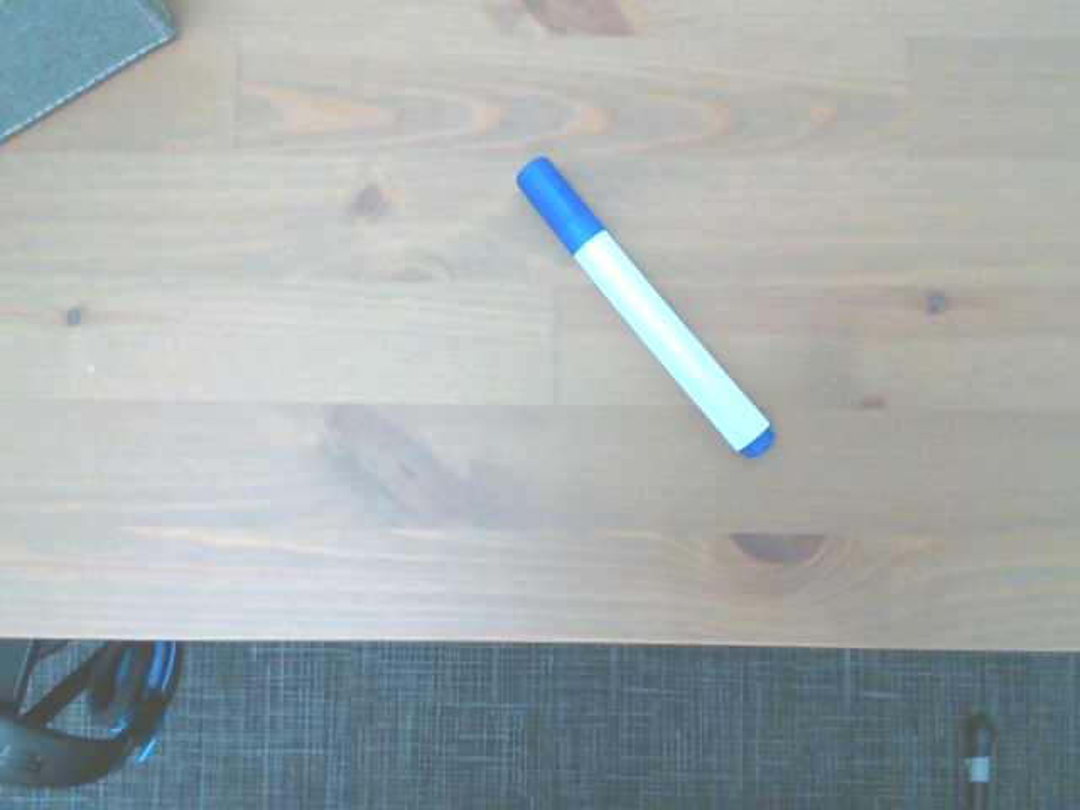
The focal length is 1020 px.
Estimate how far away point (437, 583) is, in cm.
36.8
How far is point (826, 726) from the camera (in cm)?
100.5
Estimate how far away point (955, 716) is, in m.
1.008
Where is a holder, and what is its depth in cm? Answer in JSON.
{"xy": [66, 49], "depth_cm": 35.0}
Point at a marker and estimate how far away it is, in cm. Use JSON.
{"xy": [650, 314], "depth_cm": 35.9}
